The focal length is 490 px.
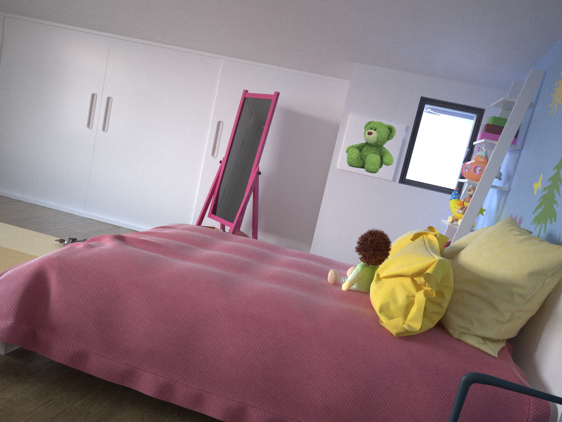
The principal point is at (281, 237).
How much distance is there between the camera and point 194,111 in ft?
14.8

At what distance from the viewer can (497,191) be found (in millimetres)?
3381

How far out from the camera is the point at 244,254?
257 centimetres

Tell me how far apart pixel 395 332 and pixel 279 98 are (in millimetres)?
3022

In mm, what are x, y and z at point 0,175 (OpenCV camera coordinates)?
(-2864, -641, 4968)

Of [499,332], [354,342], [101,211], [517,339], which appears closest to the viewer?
[354,342]

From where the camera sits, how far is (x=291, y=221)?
4458 millimetres

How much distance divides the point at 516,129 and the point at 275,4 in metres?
1.77

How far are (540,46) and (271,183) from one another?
2.32 meters

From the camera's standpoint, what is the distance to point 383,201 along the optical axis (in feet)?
12.9

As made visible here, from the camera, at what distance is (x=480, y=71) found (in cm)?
346

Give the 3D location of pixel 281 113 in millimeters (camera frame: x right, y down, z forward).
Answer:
(7, -1111, 4348)

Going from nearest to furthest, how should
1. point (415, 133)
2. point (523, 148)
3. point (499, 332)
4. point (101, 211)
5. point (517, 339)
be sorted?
1. point (499, 332)
2. point (517, 339)
3. point (523, 148)
4. point (415, 133)
5. point (101, 211)

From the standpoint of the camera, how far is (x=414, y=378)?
5.47 ft

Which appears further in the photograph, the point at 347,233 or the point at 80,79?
the point at 80,79

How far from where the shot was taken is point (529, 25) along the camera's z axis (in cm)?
280

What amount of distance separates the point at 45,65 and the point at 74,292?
12.4ft

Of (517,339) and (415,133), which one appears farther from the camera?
(415,133)

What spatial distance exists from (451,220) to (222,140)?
2.20m

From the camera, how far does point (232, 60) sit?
14.3 ft

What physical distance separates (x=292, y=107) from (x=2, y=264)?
2.61 m

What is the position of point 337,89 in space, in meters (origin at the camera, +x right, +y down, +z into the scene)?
(0.49, -1.29, 4.23)

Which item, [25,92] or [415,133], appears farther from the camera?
[25,92]
